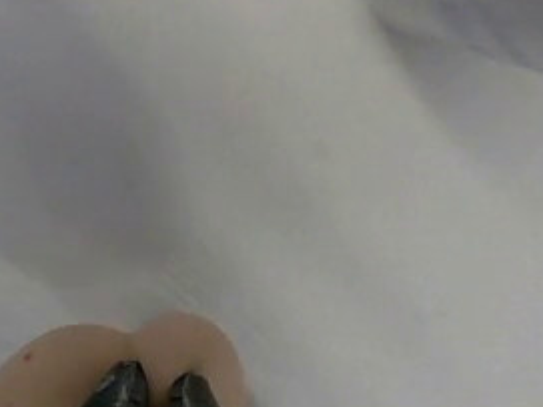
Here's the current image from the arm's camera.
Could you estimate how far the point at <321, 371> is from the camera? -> 22.7 centimeters
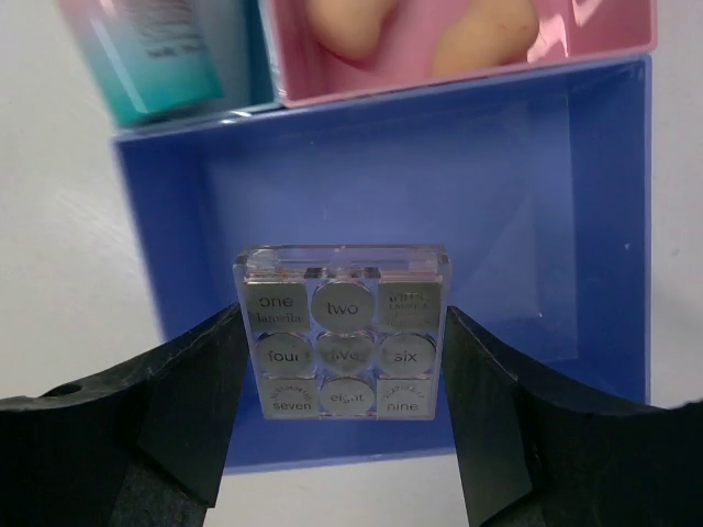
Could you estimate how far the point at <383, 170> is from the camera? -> 24.9 centimeters
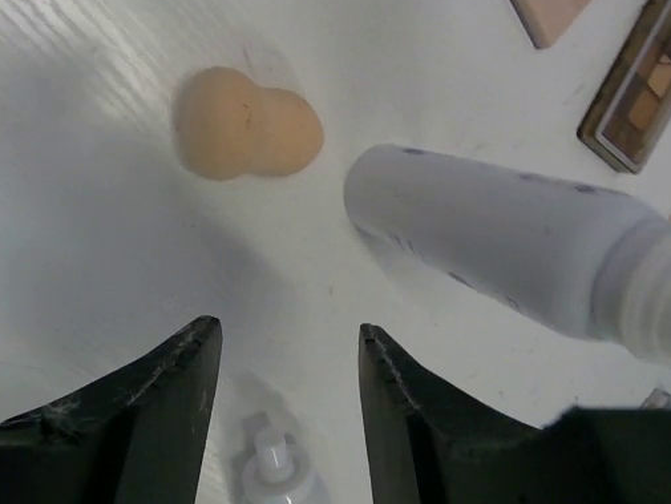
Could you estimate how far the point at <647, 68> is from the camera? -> 29.8 centimeters
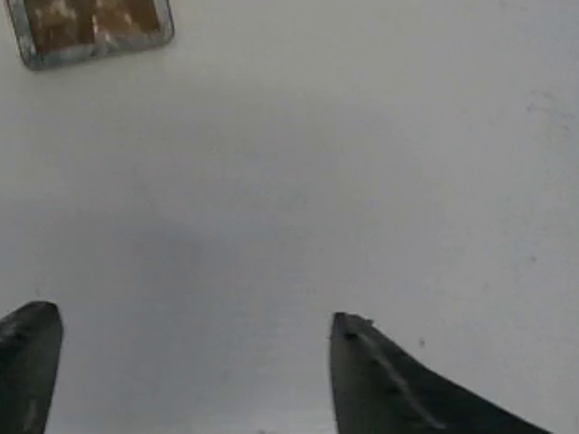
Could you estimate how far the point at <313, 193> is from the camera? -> 27.8 centimeters
